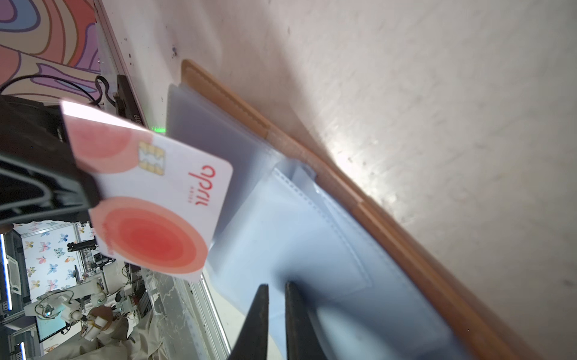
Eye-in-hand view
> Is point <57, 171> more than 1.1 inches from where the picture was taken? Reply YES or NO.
YES.
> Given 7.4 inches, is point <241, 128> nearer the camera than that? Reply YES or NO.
YES.
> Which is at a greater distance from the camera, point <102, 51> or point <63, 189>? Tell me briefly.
Point <102, 51>, I'd say.
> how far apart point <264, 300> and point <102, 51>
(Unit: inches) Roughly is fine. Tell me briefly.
Approximately 21 inches.
